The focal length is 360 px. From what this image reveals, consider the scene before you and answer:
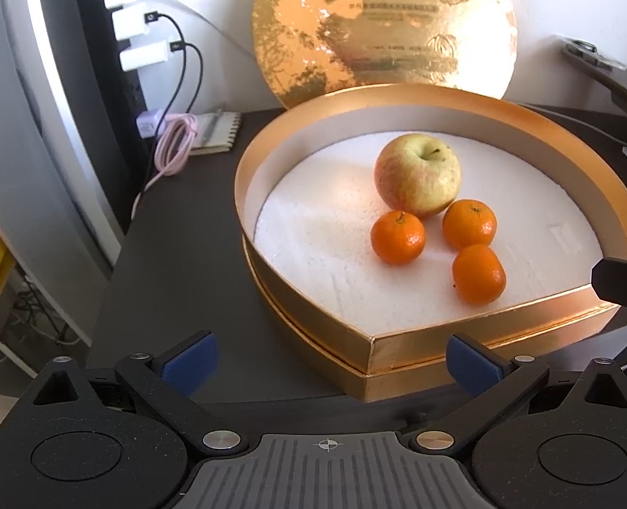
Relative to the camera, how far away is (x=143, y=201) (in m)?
0.41

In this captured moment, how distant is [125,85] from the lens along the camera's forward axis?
39.2 centimetres

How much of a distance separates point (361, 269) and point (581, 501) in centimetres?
25.6

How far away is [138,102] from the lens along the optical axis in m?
0.43

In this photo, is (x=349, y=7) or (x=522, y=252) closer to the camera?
(x=522, y=252)

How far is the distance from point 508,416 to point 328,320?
0.12 metres

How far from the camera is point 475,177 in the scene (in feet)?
1.20

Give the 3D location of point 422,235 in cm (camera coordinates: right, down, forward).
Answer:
(8.5, -1.5, 27.4)

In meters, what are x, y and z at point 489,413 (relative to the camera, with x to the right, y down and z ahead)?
(0.038, 0.035, 0.067)

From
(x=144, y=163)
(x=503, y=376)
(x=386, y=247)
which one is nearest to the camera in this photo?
(x=503, y=376)

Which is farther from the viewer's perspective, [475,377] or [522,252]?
[522,252]

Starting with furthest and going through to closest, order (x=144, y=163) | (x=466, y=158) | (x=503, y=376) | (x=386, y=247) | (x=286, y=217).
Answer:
(x=144, y=163), (x=466, y=158), (x=286, y=217), (x=386, y=247), (x=503, y=376)

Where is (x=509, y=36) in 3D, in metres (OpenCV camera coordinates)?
(0.265, -0.303, 0.379)

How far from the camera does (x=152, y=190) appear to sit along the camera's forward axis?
0.42 m

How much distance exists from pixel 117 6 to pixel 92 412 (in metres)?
0.46

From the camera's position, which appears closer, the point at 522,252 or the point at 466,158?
the point at 522,252

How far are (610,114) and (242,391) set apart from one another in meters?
0.87

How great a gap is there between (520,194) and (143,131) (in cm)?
47.7

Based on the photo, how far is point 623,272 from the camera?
4.09 inches

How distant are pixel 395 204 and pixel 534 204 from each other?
16.9 cm

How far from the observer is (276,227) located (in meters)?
0.33

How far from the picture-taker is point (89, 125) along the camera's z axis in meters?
0.37

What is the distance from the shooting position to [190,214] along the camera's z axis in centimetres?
38.0
